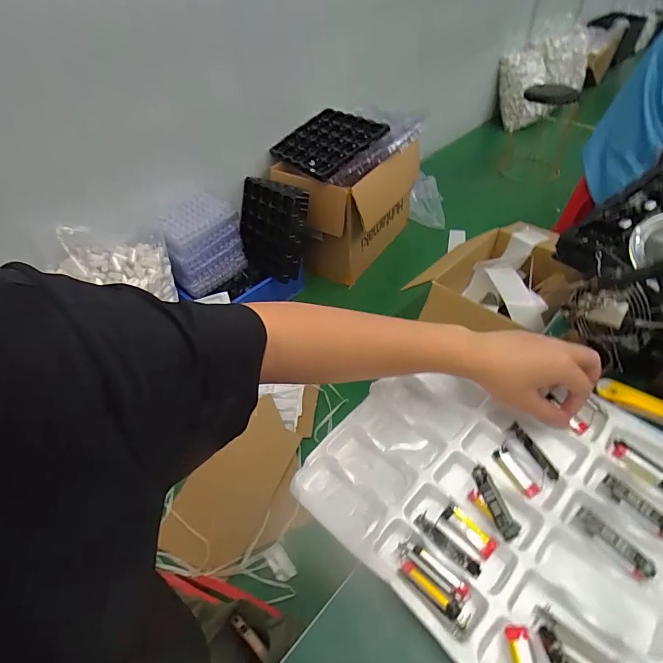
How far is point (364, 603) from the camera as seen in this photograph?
71.3 centimetres

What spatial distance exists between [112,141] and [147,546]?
1.327 meters

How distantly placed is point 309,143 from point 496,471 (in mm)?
1647

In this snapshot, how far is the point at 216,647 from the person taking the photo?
1.565 feet

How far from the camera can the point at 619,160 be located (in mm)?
1612

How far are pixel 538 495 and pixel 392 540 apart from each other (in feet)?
0.515

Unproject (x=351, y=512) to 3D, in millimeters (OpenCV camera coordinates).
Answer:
(21, 188, 413)

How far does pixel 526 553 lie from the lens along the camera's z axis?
36.0 centimetres

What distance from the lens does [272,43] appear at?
71.4 centimetres

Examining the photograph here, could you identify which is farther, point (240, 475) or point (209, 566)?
point (240, 475)

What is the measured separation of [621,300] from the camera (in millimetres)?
442

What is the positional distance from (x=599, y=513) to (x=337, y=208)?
1440mm

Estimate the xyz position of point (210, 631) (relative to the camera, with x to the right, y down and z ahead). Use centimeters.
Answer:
(-13.9, 34.5, 45.9)

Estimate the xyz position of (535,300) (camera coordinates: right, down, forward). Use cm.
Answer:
(66.7, -10.0, 129.8)

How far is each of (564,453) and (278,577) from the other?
86.9 cm

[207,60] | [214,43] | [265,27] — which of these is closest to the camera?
[265,27]

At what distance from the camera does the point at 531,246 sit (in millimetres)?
1329

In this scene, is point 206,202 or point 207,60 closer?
point 207,60

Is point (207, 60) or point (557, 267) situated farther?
point (557, 267)

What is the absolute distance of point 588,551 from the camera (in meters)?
0.366

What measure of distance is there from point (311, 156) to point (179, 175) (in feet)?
1.789

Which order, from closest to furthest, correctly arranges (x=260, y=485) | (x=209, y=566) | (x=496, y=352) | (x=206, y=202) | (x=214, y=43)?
(x=496, y=352) → (x=214, y=43) → (x=209, y=566) → (x=260, y=485) → (x=206, y=202)

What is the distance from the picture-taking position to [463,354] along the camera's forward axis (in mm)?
408
